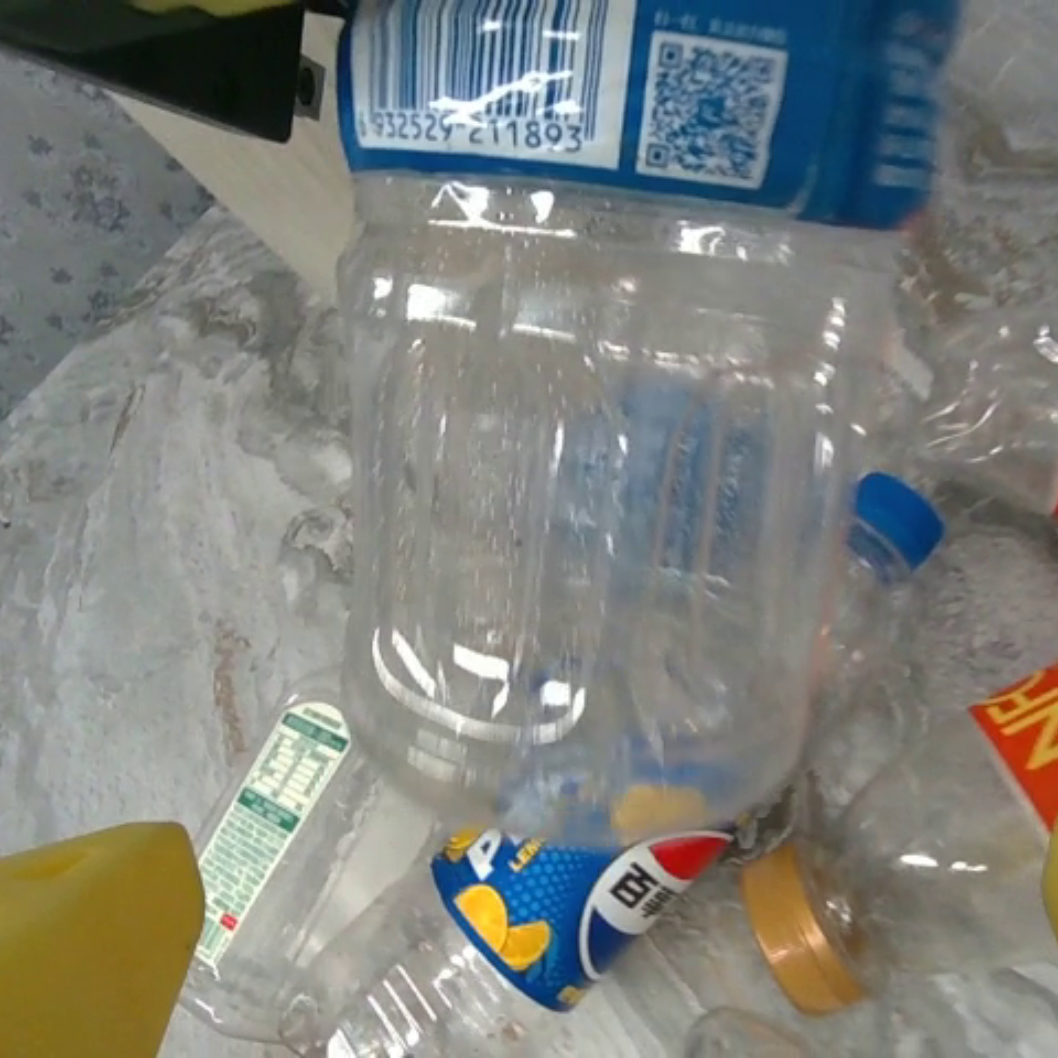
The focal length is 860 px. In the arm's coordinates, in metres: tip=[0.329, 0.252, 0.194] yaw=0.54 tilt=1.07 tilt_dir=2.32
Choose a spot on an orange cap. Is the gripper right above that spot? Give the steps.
Orange cap: pixel (818, 981)
Spot straight below the gripper: (836, 989)
Offset right in the image ≈ -0.004 m
Offset up in the image ≈ 0.001 m
Image right, in the arm's axes = (cos(yaw), sin(yaw)) = (cos(0.54), sin(0.54)) = (0.858, 0.514)
Image up, in the arm's axes = (-sin(yaw), cos(yaw)) = (-0.514, 0.858)
Move = offset right · image right + offset up · image up = -0.004 · (0.858, 0.514) + 0.001 · (-0.514, 0.858) = (-0.004, -0.001) m
New position = tip + move = (0.329, 0.252) + (-0.004, -0.001) = (0.325, 0.251) m
Length of the move = √((-0.004)² + (-0.001)²) = 0.004 m
Lined up (within 0.02 m)? 0.004 < 0.02, so yes
